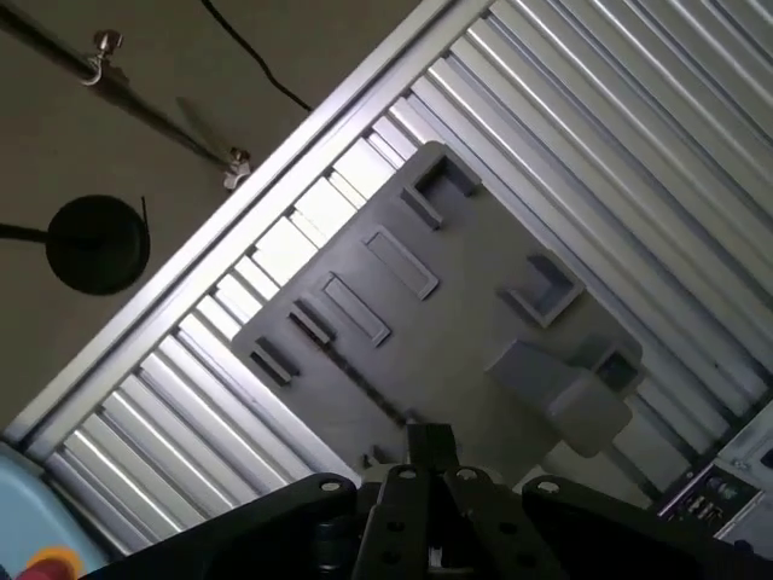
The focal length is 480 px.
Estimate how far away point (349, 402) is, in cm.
33.5
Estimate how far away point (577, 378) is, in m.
0.201
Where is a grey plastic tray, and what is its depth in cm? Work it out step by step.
Pixel: (382, 337)
Edges: (331, 240), (545, 451)
Span in the image = sqrt((545 - 331)^2 + (451 - 240)^2) = 301 px
Real span ≈ 21.4 cm
Depth = focal length * real span / span in the image = 480 * 21.4 / 301 = 34.1 cm
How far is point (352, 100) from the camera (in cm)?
33.8
